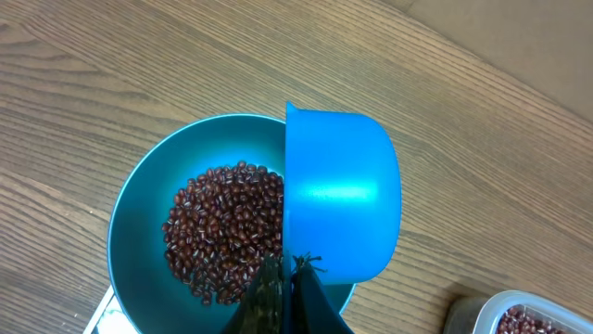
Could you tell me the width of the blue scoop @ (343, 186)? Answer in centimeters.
4.2
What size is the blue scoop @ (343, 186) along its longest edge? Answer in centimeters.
6.6
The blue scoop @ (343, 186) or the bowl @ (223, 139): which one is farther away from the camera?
bowl
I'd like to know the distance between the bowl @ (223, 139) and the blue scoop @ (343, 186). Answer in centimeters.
15.2
